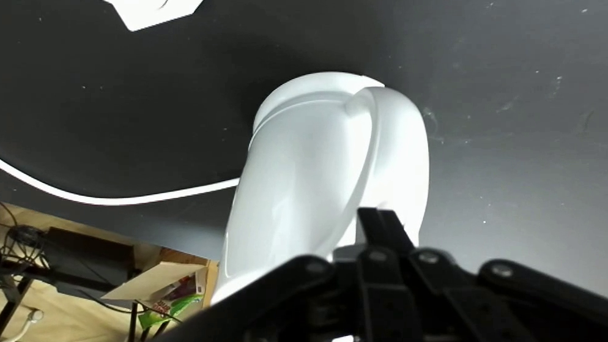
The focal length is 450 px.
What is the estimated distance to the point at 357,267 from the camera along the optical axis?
0.401ft

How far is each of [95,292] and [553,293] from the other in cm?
199.7

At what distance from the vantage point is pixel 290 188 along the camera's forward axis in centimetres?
25.8

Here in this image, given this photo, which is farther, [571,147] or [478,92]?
[571,147]

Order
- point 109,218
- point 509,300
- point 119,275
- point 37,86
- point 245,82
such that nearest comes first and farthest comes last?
point 509,300 → point 245,82 → point 37,86 → point 109,218 → point 119,275

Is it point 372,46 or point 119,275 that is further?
point 119,275

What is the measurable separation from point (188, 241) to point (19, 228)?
1.641 metres

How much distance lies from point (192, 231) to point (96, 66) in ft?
0.692

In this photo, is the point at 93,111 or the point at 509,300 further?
the point at 93,111

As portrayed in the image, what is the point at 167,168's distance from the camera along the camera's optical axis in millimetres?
428

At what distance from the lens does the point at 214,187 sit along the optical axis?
0.438 m

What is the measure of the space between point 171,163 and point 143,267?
5.373 feet

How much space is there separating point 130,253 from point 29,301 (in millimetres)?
896

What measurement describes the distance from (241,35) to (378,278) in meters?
0.249

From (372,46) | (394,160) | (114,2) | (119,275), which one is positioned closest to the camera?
(394,160)

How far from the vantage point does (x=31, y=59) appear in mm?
357

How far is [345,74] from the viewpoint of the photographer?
1.080 ft

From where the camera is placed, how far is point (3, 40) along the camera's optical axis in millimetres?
346

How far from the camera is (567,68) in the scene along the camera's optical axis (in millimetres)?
312

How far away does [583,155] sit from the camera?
14.35 inches

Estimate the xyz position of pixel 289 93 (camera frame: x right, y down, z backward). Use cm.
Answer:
(-1.1, -5.7, -33.3)

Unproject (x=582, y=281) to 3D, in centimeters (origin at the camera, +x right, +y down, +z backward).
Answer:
(30.3, 12.1, -48.8)

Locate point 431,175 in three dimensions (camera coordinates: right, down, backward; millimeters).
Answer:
(113, 4, -398)
